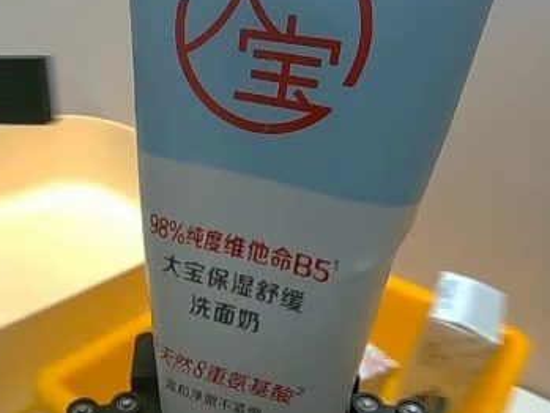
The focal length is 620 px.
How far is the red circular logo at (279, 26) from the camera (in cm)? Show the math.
True size ≈ 3.6 cm
Edge pixels: (175, 26), (372, 26)
Size in the image = 372 - 175 = 197 px
Distance from the camera = focal length · true size / size in the image = 620 · 3.6 / 197 = 11.3 cm
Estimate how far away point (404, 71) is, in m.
0.106
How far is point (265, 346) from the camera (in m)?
0.132
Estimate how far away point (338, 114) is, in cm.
11.2
